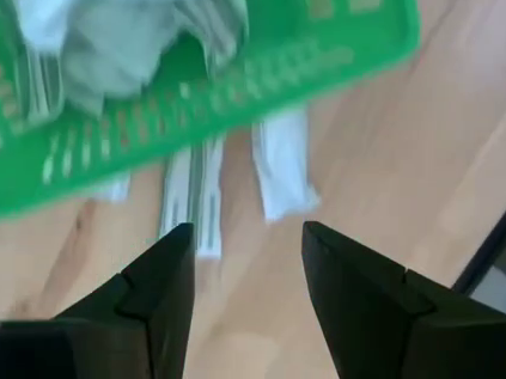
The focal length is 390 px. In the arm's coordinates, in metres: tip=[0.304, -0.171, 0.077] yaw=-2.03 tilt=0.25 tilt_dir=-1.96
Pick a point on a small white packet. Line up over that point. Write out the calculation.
Small white packet: at (280, 133)
Where the gripper would land: (192, 156)
Gap right in the picture ~ 0.042 m
Gap up in the picture ~ 0.010 m
Picture right, in the arm's axes = (cos(yaw), sin(yaw)) = (cos(-2.03), sin(-2.03)) = (-0.443, -0.896)
Picture up, in the arm's axes = (-sin(yaw), cos(yaw)) = (0.896, -0.443)
Move = gap right * picture right + gap up * picture up = 0.042 * (-0.443, -0.896) + 0.010 * (0.896, -0.443) = (-0.010, -0.042) m
Target = tip + move = (0.304, -0.171) + (-0.010, -0.042) = (0.294, -0.213) m
Distance to move = sqrt((-0.010)**2 + (-0.042)**2) = 0.043 m
Already lined up (within 0.02 m)? 0.043 >= 0.02, so no
